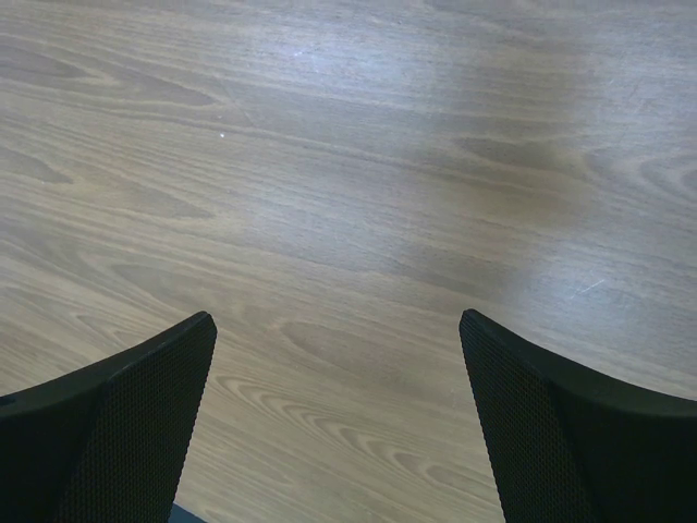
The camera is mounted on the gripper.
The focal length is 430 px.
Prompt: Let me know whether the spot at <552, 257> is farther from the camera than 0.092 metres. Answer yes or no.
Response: yes

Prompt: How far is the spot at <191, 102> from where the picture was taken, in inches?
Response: roughly 10.2 inches

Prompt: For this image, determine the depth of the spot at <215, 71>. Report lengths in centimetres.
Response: roughly 24.6 centimetres

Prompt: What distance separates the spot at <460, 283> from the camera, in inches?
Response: roughly 9.2 inches

